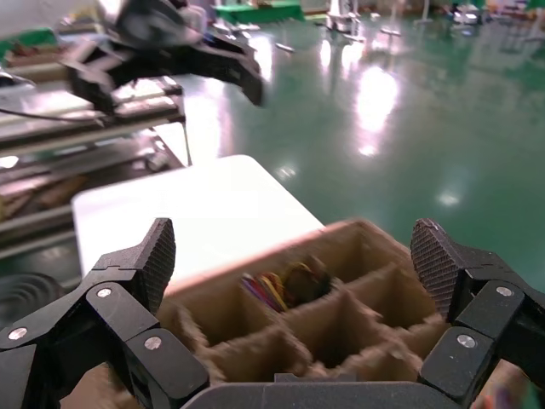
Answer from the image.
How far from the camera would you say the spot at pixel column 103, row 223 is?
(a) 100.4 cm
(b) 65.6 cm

a

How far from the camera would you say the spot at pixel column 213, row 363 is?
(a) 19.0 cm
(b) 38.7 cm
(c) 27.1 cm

b

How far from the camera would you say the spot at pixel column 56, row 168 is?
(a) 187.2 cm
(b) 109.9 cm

a

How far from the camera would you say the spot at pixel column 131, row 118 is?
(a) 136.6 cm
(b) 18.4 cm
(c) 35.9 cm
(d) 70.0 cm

a

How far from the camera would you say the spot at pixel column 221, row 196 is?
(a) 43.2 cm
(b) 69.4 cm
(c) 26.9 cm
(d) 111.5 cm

d

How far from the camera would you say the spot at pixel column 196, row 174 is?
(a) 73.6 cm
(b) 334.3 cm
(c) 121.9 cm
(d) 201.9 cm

c

